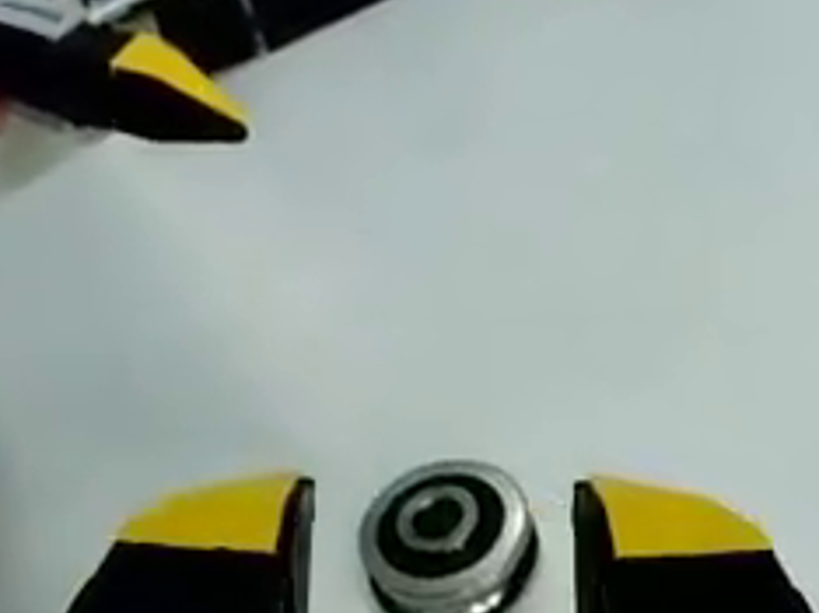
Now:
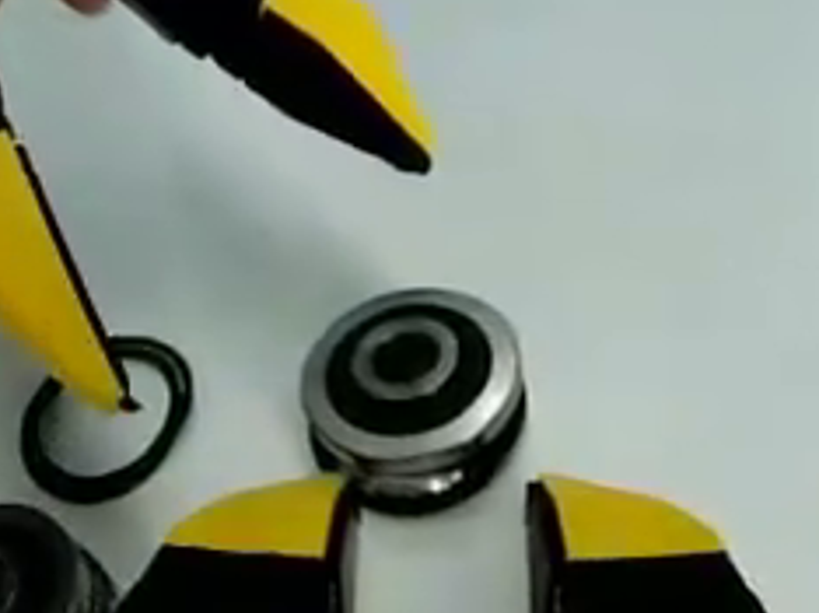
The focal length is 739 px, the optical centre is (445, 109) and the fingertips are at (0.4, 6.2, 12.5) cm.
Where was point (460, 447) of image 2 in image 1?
[489, 582]
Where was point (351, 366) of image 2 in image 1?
[396, 528]
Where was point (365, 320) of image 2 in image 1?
[403, 491]
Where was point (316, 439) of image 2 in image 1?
[375, 584]
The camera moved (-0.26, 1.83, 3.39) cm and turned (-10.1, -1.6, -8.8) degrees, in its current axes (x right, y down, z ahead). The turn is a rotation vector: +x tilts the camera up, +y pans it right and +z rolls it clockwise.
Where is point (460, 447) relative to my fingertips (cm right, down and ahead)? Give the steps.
Match in image 1: (489, 582)
Lens distortion: too large to triangulate
Depth ≈ 11.7 cm
Right of the camera ≈ 0.3 cm
Down from the camera ≈ 5.8 cm
From the fingertips = (right, down, depth) − fingertips = (0.3, 5.8, 11.7) − (0.4, 6.2, 12.5) = (-0.1, -0.4, -0.8) cm
Between the fingers? yes
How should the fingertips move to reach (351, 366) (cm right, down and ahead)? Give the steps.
Match in image 1: (396, 528)
Lens distortion: too large to triangulate
Depth ≈ 13.2 cm
Right of the camera ≈ -1.8 cm
Down from the camera ≈ 4.8 cm
From the fingertips = (right, down, depth) − fingertips = (-1.8, 4.8, 13.2) − (0.4, 6.2, 12.5) = (-2.2, -1.4, 0.7) cm
Between the fingers? maybe
